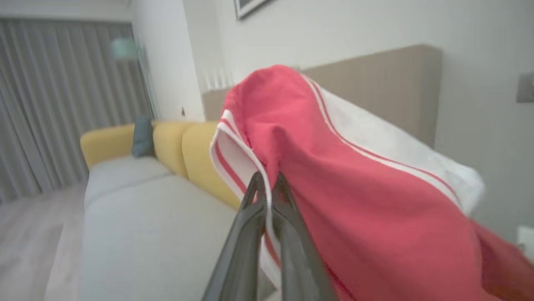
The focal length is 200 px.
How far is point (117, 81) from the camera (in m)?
2.905
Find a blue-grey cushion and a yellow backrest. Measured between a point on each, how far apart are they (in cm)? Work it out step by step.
Blue-grey cushion: pixel (143, 141), depth ≈ 204.5 cm
Yellow backrest: pixel (205, 177), depth ≈ 119.4 cm
Gap in the image plane ≈ 93.2 cm
Depth gap = 204.5 − 119.4 = 85.1 cm
Total distance = √(gap in the image plane² + depth gap²) = √(93.2² + 85.1²) = 126.2 cm
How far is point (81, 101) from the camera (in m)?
2.672
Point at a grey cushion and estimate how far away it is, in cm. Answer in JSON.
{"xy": [117, 174], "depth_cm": 160.1}
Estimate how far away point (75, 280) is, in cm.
103.1
